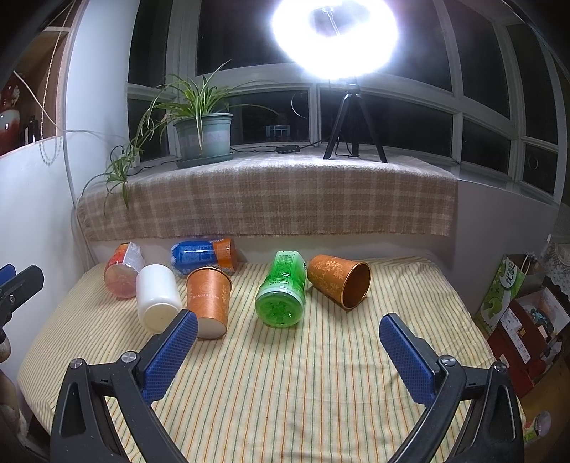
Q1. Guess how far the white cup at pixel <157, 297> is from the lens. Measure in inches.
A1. 9.8 inches

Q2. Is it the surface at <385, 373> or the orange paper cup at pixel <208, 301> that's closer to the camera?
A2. The surface at <385, 373>

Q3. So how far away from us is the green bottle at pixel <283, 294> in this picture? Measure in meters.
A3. 0.266 meters

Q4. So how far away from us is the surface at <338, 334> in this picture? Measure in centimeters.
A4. 27.4 centimeters

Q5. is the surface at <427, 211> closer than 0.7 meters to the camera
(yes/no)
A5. Yes

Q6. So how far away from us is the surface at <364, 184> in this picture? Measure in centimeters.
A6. 36.0 centimeters

